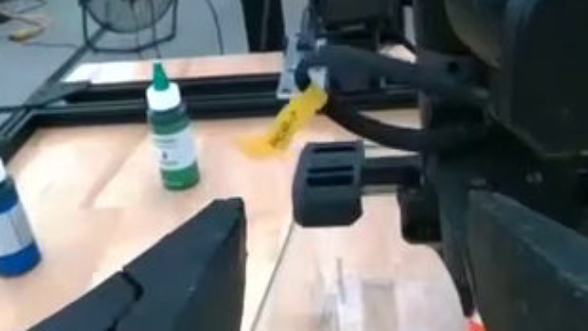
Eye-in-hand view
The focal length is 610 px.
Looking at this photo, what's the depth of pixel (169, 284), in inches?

2.9in.

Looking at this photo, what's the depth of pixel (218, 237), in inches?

3.4in.

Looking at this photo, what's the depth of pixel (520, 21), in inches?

5.7in.

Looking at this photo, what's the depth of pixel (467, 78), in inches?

8.7in.

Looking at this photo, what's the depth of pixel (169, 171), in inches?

21.2in.

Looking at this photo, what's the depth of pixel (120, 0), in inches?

119.7in.

